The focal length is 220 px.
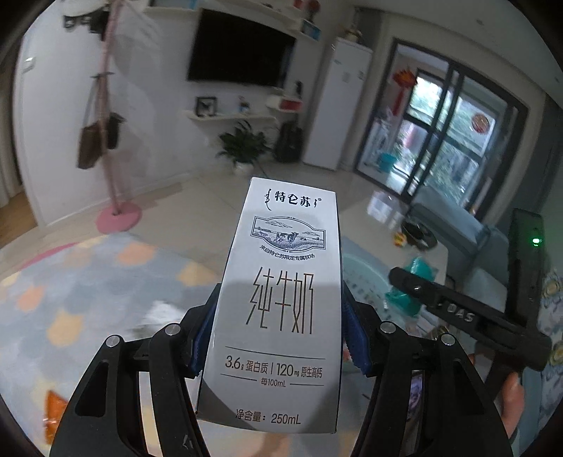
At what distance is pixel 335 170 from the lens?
279.5 cm

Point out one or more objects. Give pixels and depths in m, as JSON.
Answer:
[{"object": "milk carton", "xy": [281, 301], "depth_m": 0.091}]

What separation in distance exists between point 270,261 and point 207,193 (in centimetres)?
173.8

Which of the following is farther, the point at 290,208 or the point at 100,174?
the point at 100,174

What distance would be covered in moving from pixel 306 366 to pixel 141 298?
198 millimetres

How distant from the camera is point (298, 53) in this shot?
1743 mm

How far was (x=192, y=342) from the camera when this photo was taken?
6.9cm

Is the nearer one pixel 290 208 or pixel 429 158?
pixel 290 208

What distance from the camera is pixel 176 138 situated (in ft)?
4.85

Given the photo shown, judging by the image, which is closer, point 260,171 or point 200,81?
point 200,81

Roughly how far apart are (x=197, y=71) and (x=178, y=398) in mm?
1784

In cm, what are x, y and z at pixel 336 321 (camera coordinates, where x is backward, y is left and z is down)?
(-8.8, -2.4, 3.9)

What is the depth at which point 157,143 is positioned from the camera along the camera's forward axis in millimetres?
1369

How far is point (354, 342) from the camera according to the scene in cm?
8.1

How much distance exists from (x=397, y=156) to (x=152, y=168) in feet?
13.03

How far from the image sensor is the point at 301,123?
8.096ft

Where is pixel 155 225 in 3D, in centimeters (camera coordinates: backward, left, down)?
(-128.5, 85.1, -4.8)

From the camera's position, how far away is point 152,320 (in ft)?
0.58
